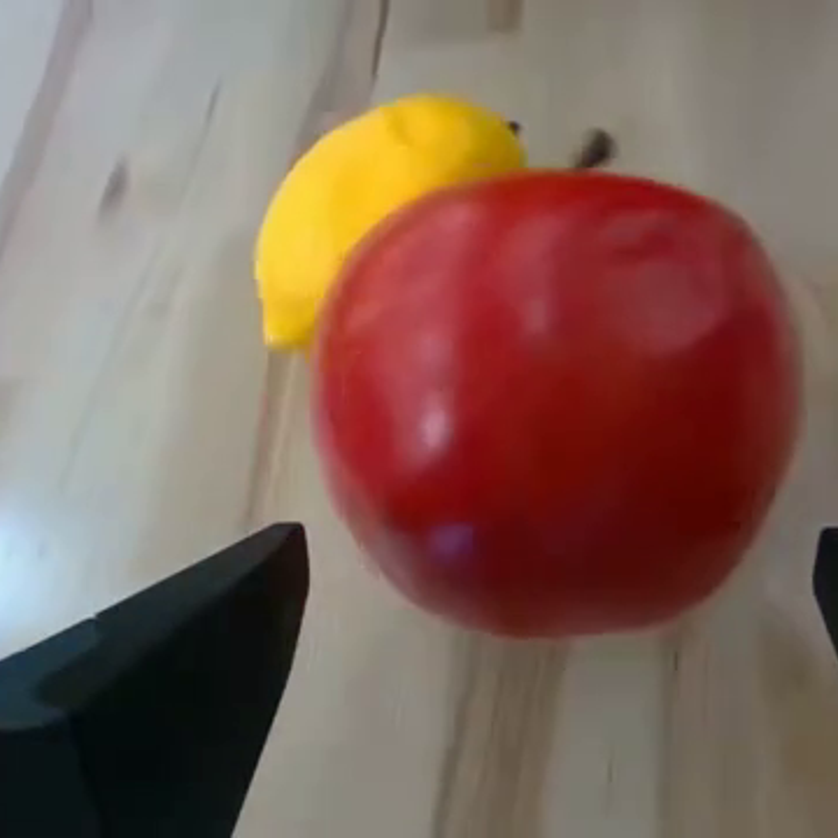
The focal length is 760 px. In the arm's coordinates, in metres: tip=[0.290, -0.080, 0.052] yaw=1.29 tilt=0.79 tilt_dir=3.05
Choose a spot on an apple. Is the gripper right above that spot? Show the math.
Apple: at (550, 396)
Spot straight below the gripper: (567, 559)
Offset right in the picture ≈ 0.002 m
Offset up in the picture ≈ 0.010 m
Picture right, in the arm's axes = (cos(yaw), sin(yaw)) = (cos(1.29), sin(1.29)) = (0.277, 0.961)
Picture up, in the arm's axes = (-sin(yaw), cos(yaw)) = (-0.961, 0.277)
Move = offset right × picture right + offset up × picture up = 0.002 × (0.277, 0.961) + 0.010 × (-0.961, 0.277) = (-0.009, 0.005) m
Goal = tip + move = (0.290, -0.080) + (-0.009, 0.005) = (0.281, -0.075) m
Length of the move = √((-0.009)² + 0.005²) = 0.010 m
Lined up (within 0.02 m)? 0.010 < 0.02, so yes
